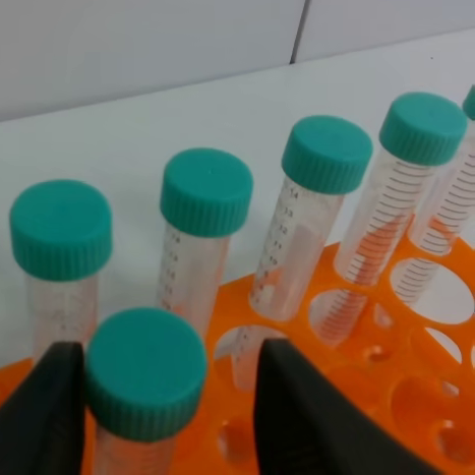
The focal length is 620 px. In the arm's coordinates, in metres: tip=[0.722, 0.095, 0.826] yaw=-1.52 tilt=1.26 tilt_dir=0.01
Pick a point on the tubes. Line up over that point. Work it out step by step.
Tubes: at (193, 253)
Spot straight below the gripper: (172, 384)
Error right in the picture ≈ 0.006 m
Error up in the picture ≈ 0.039 m
Picture right, in the arm's axes = (cos(yaw), sin(yaw)) = (cos(-1.52), sin(-1.52)) = (0.051, -0.999)
Picture up, in the arm's axes = (-sin(yaw), cos(yaw)) = (0.999, 0.051)
Move = error right · picture right + error up · picture up = 0.006 · (0.051, -0.999) + 0.039 · (0.999, 0.051) = (0.039, -0.004) m
Goal = tip + move = (0.722, 0.095) + (0.039, -0.004) = (0.761, 0.091) m
Distance to move = √(0.039² + (-0.004)²) = 0.039 m
Lined up already (within 0.02 m)? 0.039 ≥ 0.02, so no
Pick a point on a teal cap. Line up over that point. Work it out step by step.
Teal cap: at (206, 192)
Spot straight below the gripper: (172, 384)
Error right in the picture ≈ 0.006 m
Error up in the picture ≈ 0.037 m
Picture right, in the arm's axes = (cos(yaw), sin(yaw)) = (cos(-1.52), sin(-1.52)) = (0.051, -0.999)
Picture up, in the arm's axes = (-sin(yaw), cos(yaw)) = (0.999, 0.051)
Move = error right · picture right + error up · picture up = 0.006 · (0.051, -0.999) + 0.037 · (0.999, 0.051) = (0.037, -0.004) m
Goal = tip + move = (0.722, 0.095) + (0.037, -0.004) = (0.759, 0.091) m
Distance to move = √(0.037² + (-0.004)²) = 0.037 m
Lined up already (within 0.02 m)? 0.037 ≥ 0.02, so no
